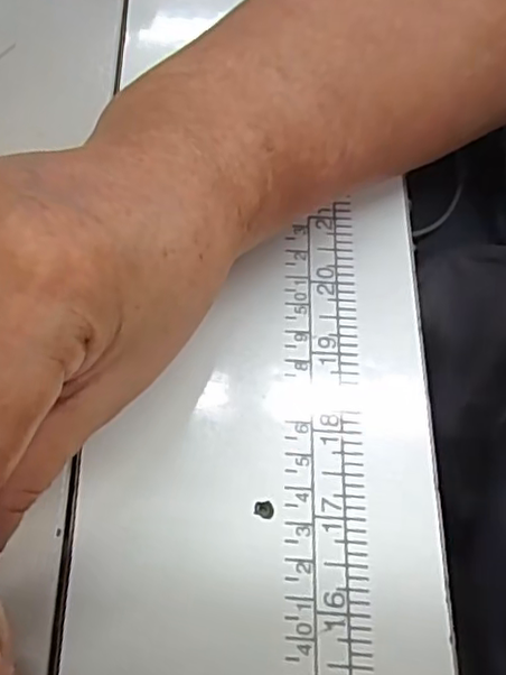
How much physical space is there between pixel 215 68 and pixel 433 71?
2.76 inches

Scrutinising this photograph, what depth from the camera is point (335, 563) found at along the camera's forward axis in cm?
20.3

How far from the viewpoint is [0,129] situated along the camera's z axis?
263 mm

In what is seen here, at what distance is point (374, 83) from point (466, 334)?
233mm

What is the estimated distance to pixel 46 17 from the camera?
268 millimetres

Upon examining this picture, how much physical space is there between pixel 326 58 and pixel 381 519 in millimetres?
135

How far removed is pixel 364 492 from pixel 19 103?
0.194 meters

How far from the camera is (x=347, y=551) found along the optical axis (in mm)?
205

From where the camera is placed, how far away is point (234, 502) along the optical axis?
20.6 centimetres

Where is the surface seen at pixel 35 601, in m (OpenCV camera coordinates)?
(-0.062, 0.074, 0.192)

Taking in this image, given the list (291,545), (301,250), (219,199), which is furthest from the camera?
(301,250)

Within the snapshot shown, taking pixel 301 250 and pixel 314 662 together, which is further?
pixel 301 250

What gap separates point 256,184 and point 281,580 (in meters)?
0.110

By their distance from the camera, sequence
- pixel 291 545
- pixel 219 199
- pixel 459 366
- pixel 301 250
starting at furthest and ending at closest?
pixel 459 366 → pixel 301 250 → pixel 291 545 → pixel 219 199

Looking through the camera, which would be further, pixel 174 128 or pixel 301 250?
pixel 301 250

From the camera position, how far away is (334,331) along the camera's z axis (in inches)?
9.03

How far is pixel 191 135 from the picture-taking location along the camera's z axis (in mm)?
183

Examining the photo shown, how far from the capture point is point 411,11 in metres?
0.215

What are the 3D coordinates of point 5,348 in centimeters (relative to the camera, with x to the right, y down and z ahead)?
(-4.7, 0.2, 12.5)

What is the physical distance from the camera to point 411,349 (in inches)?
9.01

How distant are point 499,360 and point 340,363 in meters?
0.210

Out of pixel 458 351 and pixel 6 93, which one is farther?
pixel 458 351

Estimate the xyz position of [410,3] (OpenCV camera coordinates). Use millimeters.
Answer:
(48, -103, 215)
